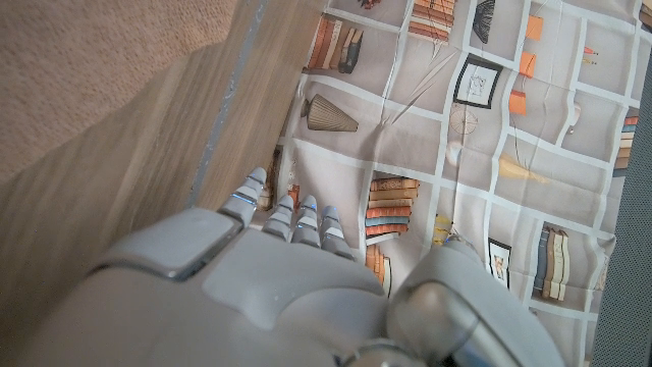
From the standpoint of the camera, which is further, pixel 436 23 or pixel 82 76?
pixel 436 23

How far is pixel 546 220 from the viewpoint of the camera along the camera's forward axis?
55.6cm

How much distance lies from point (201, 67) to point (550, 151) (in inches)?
29.31

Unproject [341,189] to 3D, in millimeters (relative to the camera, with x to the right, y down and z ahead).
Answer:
(27, -5, 519)

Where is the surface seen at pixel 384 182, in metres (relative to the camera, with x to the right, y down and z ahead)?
(0.124, -0.018, 0.516)

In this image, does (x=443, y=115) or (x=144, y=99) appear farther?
(x=443, y=115)

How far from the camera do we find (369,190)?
522 millimetres

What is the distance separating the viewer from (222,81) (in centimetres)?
22.0

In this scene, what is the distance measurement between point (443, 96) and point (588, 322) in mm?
612

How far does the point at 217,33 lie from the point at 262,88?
0.550ft

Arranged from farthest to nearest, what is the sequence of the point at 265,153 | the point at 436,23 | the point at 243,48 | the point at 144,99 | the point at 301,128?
the point at 436,23, the point at 301,128, the point at 265,153, the point at 243,48, the point at 144,99

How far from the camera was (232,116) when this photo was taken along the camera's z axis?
26.4 centimetres

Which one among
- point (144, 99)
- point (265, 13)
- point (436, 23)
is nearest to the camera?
point (144, 99)

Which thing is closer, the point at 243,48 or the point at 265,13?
the point at 243,48

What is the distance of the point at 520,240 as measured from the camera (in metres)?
0.549

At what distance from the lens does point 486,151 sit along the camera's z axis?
0.529 metres

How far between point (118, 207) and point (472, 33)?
73.3 cm

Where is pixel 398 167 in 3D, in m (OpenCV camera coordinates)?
(0.156, -0.050, 0.514)

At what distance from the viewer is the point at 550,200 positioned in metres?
0.556

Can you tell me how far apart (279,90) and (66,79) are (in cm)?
32.7

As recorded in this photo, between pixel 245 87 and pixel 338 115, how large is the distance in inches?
11.13

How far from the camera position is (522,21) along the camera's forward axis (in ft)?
1.866

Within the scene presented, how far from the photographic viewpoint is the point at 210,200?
0.895 ft
